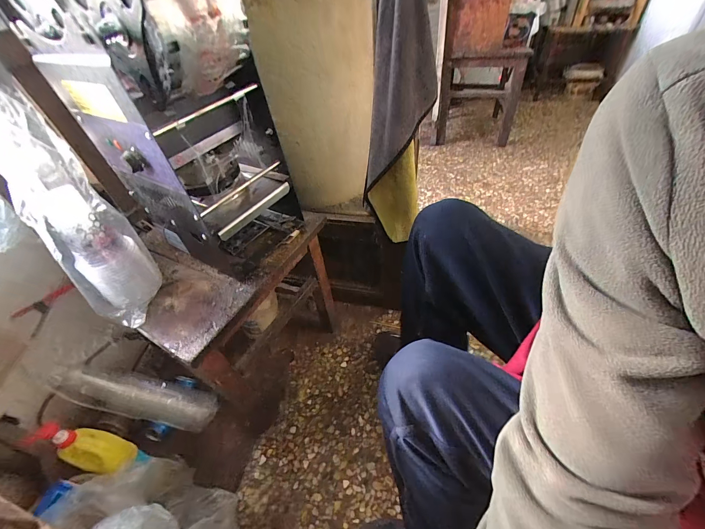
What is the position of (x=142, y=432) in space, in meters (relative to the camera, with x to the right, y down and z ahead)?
(-0.523, 0.419, 0.795)

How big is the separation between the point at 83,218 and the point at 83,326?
389 millimetres

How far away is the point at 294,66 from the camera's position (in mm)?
681

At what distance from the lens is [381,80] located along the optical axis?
578mm

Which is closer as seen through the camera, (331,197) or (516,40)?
(331,197)

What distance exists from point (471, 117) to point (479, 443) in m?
2.395

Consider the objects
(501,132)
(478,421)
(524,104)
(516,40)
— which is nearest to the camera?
(478,421)

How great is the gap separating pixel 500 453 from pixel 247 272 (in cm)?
51.6

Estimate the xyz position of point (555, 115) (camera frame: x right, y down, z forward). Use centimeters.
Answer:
(145.1, -106.7, 228.1)

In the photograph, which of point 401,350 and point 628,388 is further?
point 401,350

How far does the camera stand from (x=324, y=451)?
783mm

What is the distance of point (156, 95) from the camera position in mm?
424

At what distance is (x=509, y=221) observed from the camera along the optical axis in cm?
135.7

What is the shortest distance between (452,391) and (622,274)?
0.212 m

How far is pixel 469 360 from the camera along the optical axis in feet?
1.221

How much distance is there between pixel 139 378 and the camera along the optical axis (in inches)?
31.80

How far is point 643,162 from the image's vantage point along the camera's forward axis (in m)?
0.167

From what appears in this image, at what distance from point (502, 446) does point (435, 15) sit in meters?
2.654

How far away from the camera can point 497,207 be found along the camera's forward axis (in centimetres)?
141.0

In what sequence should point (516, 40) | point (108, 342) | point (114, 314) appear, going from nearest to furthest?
point (114, 314) → point (108, 342) → point (516, 40)

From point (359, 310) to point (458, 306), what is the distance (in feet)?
1.721

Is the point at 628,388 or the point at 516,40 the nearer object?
the point at 628,388

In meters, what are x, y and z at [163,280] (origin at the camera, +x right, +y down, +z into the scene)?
(-0.384, 0.032, 0.649)
